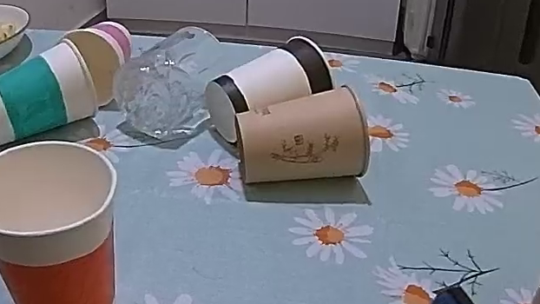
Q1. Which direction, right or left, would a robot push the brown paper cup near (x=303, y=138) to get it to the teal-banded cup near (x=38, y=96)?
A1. Left.

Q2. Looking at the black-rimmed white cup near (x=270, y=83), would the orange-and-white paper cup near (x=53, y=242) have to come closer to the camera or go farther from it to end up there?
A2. Farther.

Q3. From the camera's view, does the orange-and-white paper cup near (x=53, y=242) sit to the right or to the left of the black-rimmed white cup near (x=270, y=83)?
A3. Left.

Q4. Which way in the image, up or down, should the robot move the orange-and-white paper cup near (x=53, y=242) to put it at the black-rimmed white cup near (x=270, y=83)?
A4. Up.

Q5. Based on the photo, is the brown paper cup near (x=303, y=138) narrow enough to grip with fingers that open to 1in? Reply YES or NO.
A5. NO.

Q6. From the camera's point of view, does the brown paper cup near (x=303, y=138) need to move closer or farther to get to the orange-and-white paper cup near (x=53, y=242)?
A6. Closer.

